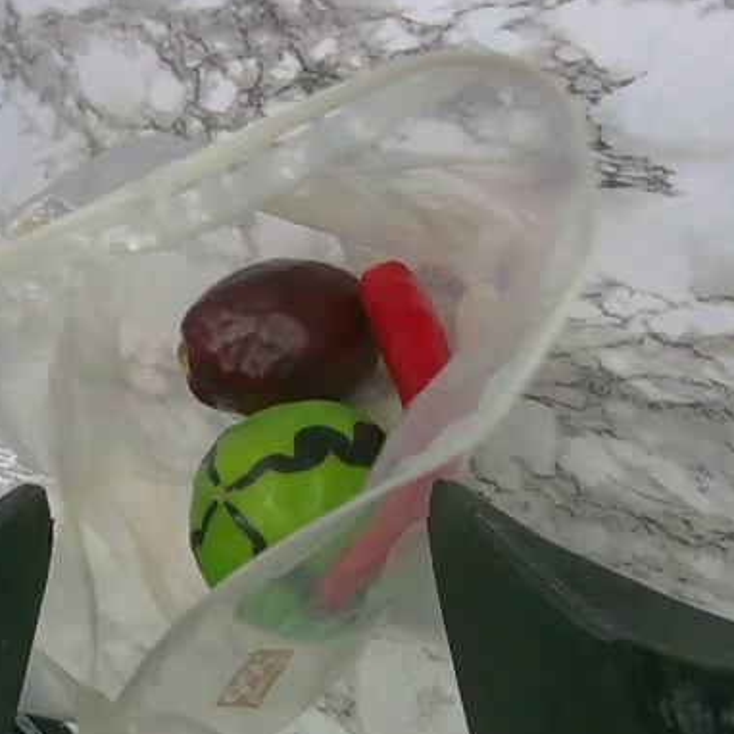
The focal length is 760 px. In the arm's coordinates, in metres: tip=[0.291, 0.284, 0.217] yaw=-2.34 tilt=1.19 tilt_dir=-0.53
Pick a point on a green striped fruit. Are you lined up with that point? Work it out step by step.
Green striped fruit: at (333, 446)
Where the gripper would land if lowered straight down: (501, 547)
Gap right in the image ≈ -0.024 m
Gap up in the image ≈ 0.027 m
Image right, in the arm's axes = (cos(yaw), sin(yaw)) = (cos(-2.34), sin(-2.34)) = (-0.696, -0.718)
Image up, in the arm's axes = (-sin(yaw), cos(yaw)) = (0.718, -0.696)
Move = gap right × image right + gap up × image up = -0.024 × (-0.696, -0.718) + 0.027 × (0.718, -0.696) = (0.036, -0.002) m
New position = tip + move = (0.291, 0.284) + (0.036, -0.002) = (0.327, 0.282) m
Length of the move = √(0.036² + (-0.002)²) = 0.036 m
Lined up (within 0.02 m)? 0.036 ≥ 0.02, so no
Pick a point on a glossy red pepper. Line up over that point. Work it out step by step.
Glossy red pepper: at (406, 325)
Where the gripper would land if lowered straight down: (501, 547)
Gap right in the image ≈ -0.008 m
Gap up in the image ≈ 0.076 m
Image right, in the arm's axes = (cos(yaw), sin(yaw)) = (cos(-2.34), sin(-2.34)) = (-0.696, -0.718)
Image up, in the arm's axes = (-sin(yaw), cos(yaw)) = (0.718, -0.696)
Move = gap right × image right + gap up × image up = -0.008 × (-0.696, -0.718) + 0.076 × (0.718, -0.696) = (0.060, -0.047) m
New position = tip + move = (0.291, 0.284) + (0.060, -0.047) = (0.351, 0.237) m
Length of the move = √(0.060² + (-0.047)²) = 0.076 m
Lined up before moving (within 0.02 m)? 0.076 ≥ 0.02, so no
